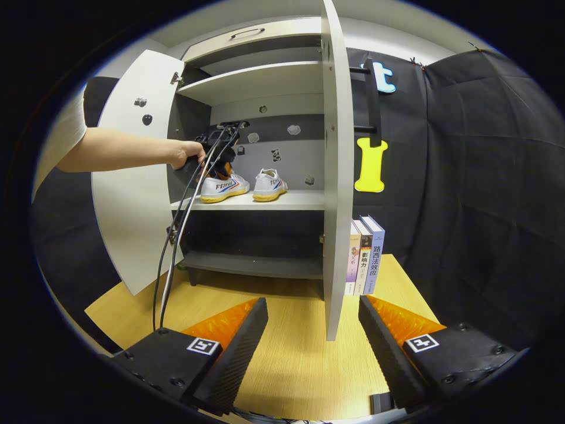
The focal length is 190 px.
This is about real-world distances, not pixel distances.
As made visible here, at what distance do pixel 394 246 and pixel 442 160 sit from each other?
2.034 feet

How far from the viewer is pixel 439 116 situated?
575 millimetres

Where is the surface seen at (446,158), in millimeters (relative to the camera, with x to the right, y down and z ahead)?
(784, -312, 607)

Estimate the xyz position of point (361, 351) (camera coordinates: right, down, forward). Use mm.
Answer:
(170, 382, 294)

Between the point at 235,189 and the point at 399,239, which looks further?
the point at 399,239

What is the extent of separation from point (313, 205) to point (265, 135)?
1.461 feet

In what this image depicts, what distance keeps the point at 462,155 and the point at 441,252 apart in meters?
0.57

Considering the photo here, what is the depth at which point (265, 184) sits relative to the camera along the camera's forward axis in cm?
48.0

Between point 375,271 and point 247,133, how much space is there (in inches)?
29.65

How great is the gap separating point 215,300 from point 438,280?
1.05m

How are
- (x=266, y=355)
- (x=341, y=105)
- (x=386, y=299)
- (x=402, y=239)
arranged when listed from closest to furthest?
(x=341, y=105) < (x=266, y=355) < (x=386, y=299) < (x=402, y=239)

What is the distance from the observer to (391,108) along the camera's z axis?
699 millimetres

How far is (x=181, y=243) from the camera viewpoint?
23.10 inches

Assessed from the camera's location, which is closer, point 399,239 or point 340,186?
point 340,186

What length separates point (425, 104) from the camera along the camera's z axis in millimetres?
644

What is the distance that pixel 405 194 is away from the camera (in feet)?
2.70

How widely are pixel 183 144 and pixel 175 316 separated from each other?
1.861 ft

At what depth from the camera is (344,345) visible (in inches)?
12.90

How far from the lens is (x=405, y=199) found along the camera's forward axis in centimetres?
83.2

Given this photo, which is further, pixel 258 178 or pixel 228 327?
pixel 258 178

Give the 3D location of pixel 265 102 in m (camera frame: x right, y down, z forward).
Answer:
(-0.092, -0.518, 0.653)

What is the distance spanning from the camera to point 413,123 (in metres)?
0.70

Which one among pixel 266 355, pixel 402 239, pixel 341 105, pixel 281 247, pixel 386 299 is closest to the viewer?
pixel 341 105
